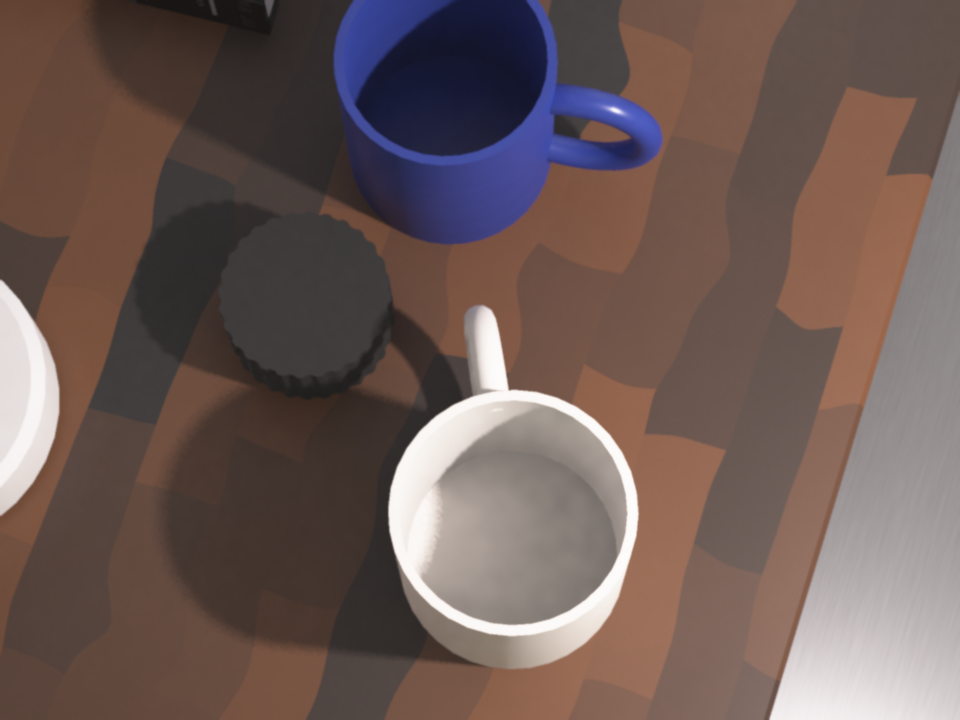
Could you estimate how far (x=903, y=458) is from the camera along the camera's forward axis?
1.749 meters

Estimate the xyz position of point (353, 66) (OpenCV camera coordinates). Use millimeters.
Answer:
(-41, -96, 844)

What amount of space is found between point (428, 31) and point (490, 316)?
0.116 m

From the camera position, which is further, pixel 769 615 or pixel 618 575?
pixel 769 615

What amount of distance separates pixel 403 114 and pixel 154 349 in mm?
119

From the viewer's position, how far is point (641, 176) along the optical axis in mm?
892

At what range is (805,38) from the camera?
90.4 cm

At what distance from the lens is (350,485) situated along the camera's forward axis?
866 millimetres

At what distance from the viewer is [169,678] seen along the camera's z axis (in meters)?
0.851

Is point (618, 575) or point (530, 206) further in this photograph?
point (530, 206)

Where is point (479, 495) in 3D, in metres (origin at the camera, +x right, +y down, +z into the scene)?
(0.000, 0.045, 0.861)

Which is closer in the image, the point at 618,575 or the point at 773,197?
the point at 618,575

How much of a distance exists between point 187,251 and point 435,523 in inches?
5.07

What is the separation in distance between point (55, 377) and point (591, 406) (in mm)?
181

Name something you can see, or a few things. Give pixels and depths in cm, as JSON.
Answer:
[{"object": "mug", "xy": [465, 106], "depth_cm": 89.4}]

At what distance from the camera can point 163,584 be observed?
0.858m

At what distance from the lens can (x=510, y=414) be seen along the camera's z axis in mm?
810

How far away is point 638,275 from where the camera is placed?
0.883 meters
